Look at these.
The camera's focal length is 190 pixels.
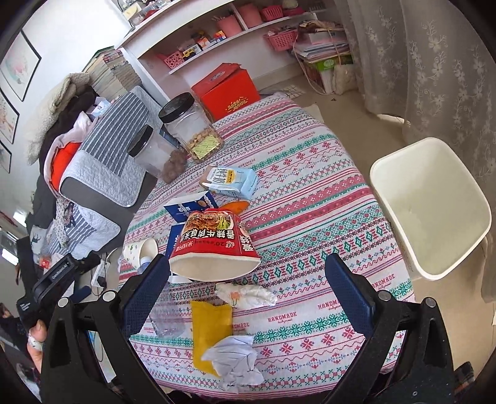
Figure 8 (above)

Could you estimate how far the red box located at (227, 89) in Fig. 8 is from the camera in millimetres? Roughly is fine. 783 mm.
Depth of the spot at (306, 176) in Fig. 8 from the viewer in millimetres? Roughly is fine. 330 mm.
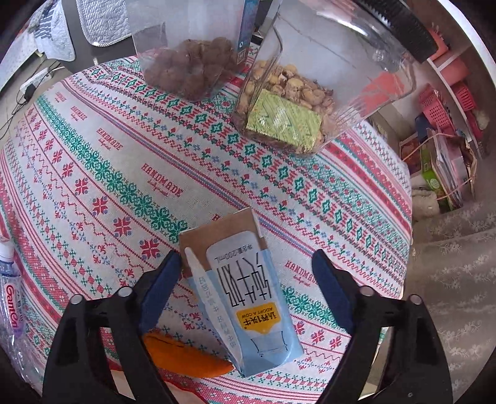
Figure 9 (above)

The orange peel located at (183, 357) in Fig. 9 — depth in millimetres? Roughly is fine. 98 mm.
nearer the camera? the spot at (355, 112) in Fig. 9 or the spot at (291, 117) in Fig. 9 The spot at (355, 112) in Fig. 9.
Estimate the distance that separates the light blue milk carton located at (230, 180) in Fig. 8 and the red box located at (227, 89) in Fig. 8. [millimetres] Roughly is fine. 644 mm.
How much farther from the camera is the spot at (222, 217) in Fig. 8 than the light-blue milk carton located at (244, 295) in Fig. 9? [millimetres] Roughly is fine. 165 mm.
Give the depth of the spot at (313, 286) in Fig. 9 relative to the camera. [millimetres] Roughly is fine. 157 mm.
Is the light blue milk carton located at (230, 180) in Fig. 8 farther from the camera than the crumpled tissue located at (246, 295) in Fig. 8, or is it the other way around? The light blue milk carton.
